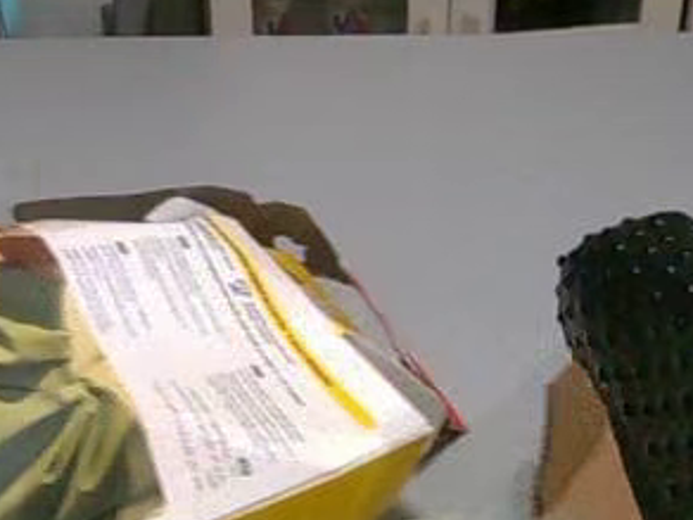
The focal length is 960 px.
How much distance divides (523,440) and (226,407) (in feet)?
0.349

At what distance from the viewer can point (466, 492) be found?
25.1cm

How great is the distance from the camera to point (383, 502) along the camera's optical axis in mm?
218

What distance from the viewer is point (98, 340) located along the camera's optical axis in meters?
0.182

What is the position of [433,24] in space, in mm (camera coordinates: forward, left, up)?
(1361, -119, 333)

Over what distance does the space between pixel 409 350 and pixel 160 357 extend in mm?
128

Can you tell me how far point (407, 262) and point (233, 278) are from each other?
0.144m

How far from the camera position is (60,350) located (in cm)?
17.5

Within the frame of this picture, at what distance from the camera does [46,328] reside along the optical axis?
0.577 ft

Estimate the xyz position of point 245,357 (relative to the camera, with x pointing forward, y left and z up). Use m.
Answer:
(0.203, 0.022, -0.020)

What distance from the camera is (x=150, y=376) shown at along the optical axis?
18.3cm

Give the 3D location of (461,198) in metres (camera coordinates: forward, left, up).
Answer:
(0.406, -0.046, 0.026)

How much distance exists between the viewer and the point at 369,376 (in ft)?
0.716

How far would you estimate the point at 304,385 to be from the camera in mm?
208

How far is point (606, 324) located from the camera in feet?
0.327
